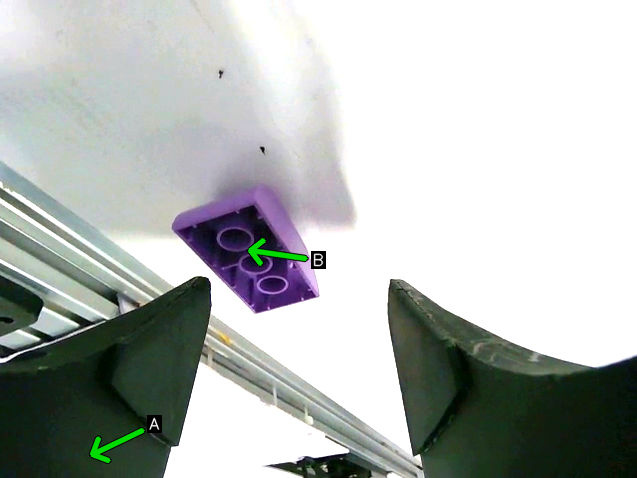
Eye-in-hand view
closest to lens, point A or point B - Point A.
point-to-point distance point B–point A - 3.3 inches.
